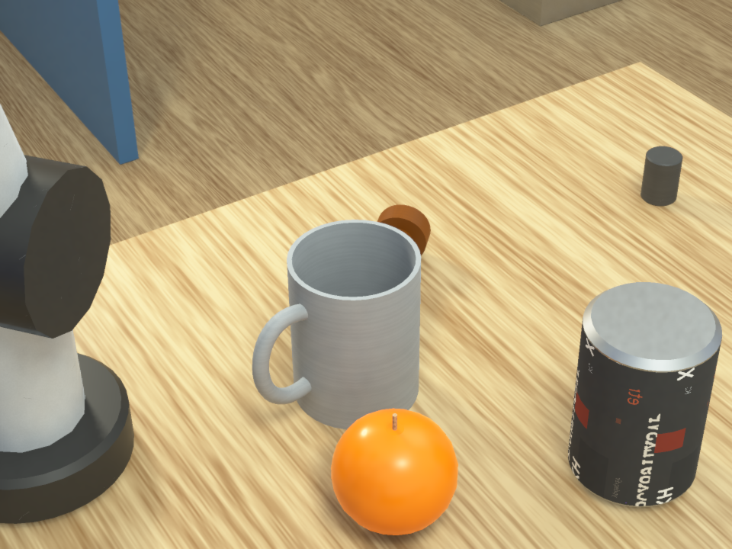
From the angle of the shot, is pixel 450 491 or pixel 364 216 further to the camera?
pixel 364 216

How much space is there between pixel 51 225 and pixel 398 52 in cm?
210.5

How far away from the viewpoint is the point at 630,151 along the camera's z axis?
1075 millimetres

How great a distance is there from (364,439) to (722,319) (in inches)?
11.76

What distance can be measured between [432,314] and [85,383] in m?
0.238

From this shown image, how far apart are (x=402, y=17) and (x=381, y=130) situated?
1.470 ft

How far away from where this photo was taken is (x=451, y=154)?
107.4 centimetres

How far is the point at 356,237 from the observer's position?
83.6 cm

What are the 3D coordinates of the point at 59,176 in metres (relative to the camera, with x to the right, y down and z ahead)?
(-0.153, -0.049, 0.684)

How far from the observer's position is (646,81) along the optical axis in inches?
45.69

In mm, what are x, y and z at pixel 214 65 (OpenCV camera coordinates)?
(-297, -411, 2704)

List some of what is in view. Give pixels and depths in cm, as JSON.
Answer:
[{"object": "mug", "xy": [348, 333], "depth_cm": 78.5}]

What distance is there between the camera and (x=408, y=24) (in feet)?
9.287

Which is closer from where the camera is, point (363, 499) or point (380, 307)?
point (363, 499)

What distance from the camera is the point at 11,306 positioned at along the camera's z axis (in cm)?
68.0

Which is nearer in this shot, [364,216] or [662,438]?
[662,438]

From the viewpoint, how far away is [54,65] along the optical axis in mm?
2563

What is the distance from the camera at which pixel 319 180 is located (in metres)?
1.047
